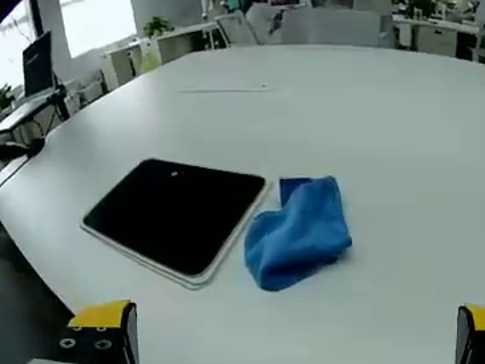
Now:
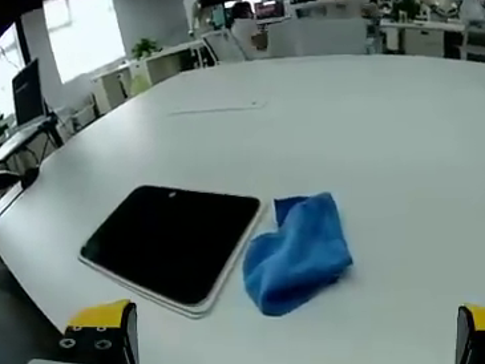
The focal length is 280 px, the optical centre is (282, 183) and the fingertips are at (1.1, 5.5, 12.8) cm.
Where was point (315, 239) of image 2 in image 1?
[316, 219]
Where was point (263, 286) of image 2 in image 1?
[263, 261]
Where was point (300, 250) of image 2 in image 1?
[302, 229]
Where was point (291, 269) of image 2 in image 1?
[292, 246]
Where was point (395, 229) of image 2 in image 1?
[395, 216]
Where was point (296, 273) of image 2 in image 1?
[297, 250]
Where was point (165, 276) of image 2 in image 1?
[166, 246]
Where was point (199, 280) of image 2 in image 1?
[200, 253]
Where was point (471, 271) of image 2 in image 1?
[467, 267]
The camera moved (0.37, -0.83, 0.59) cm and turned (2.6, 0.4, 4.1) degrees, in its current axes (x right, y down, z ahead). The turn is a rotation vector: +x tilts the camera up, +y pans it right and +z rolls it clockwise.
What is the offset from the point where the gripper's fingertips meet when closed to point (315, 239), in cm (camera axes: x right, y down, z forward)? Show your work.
Match in image 1: (316, 219)
Lens distortion: small
With the camera's turn undone = (316, 219) rotated by (-2.6, -0.4, -4.1) degrees = (317, 229)
Disparity in y = 229 - 239 = -10 px
Pixels from centre = 229 - 183 = 46 px
Depth = (focal length * move down - pixels from centre * move ahead) / disparity = (280 * (-0.83) - 46 * 0.59) / (-10) = (-232.4 - 27.14) / (-10) = -259.54 / (-10) = 26.0 cm
Right of the camera = (x - centre x) * depth / focal length = (315 - 282) * 26.0 / 280 = 3.1 cm
Down from the camera = (y - centre y) * depth / focal length = (239 - 183) * 26.0 / 280 = 5.2 cm
From the fingertips = (right, down, depth) - fingertips = (3.1, 5.2, 26.0) - (1.1, 5.5, 12.8) = (2.0, -0.3, 13.2) cm
Between the fingers? no
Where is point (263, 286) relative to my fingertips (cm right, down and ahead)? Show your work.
Match in image 1: (263, 261)
Lens distortion: too large to triangulate
Estimated depth ≈ 22.1 cm
Right of the camera ≈ -1.5 cm
Down from the camera ≈ 8.5 cm
From the fingertips = (right, down, depth) - fingertips = (-1.5, 8.5, 22.1) - (1.1, 5.5, 12.8) = (-2.6, 3.0, 9.3) cm
Between the fingers? no
